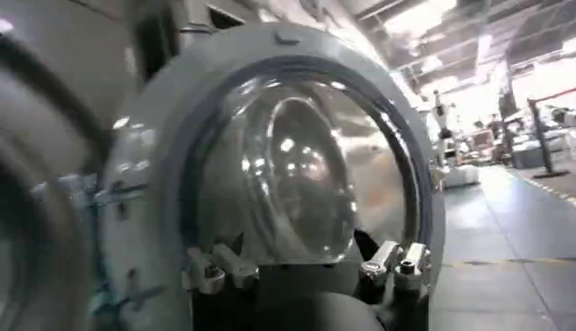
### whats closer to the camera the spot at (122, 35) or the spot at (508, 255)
the spot at (122, 35)

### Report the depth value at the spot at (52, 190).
approx. 11.0 in

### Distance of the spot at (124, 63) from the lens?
approx. 17.0 in

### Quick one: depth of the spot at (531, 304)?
approx. 34.7 in

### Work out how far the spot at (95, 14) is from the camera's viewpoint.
approx. 16.0 in

